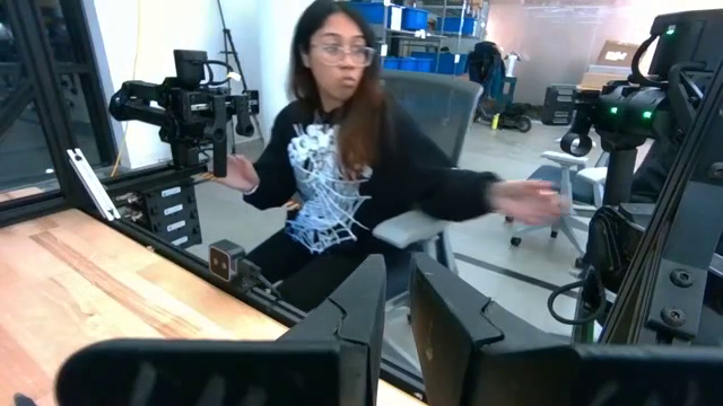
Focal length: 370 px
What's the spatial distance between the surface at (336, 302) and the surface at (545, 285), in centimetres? 208.4 centimetres.
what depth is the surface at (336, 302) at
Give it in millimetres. 71 millimetres.
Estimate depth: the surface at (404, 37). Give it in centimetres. 394.1 centimetres.
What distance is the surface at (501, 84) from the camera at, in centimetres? 418.8 centimetres.
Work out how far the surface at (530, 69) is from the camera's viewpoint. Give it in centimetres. 404.6 centimetres.
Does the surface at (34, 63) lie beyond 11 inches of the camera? Yes.
